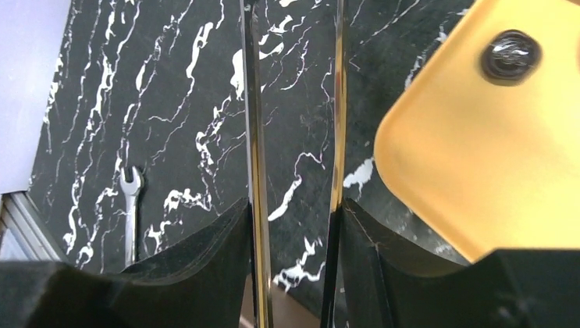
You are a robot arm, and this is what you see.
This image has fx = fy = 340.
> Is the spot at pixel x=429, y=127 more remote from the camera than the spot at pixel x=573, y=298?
yes
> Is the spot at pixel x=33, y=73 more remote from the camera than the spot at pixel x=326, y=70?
yes
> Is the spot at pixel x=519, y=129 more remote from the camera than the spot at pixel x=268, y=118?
no
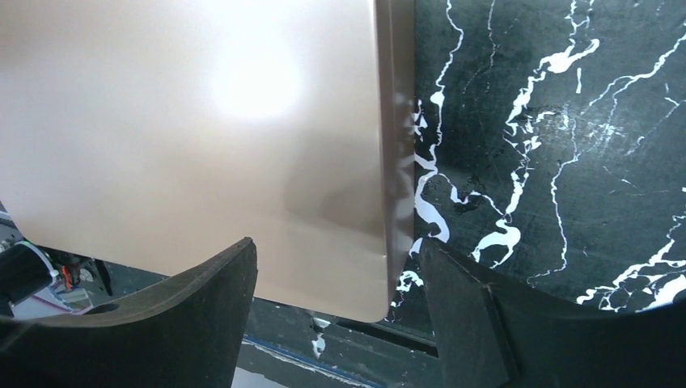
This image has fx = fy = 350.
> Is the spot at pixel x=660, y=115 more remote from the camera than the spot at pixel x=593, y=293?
no
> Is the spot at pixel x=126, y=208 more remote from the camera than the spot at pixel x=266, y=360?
no
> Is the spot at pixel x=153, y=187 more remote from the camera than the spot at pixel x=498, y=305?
yes
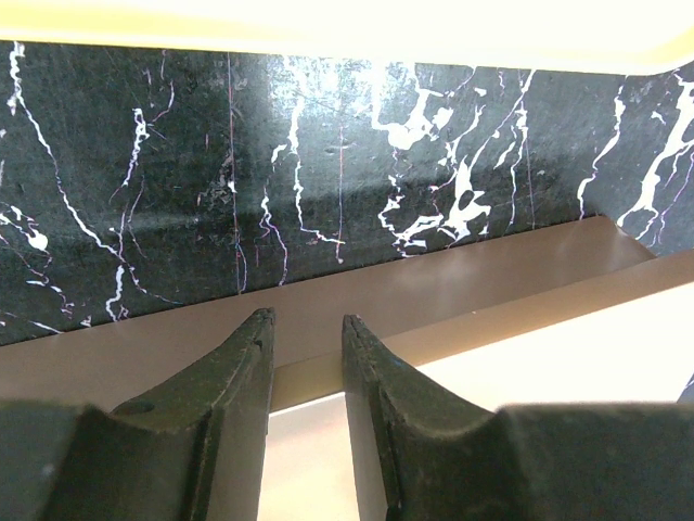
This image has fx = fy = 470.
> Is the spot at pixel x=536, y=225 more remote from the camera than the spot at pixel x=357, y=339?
yes
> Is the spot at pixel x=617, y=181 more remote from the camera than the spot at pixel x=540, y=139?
yes
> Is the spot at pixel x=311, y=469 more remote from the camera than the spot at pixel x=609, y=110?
no
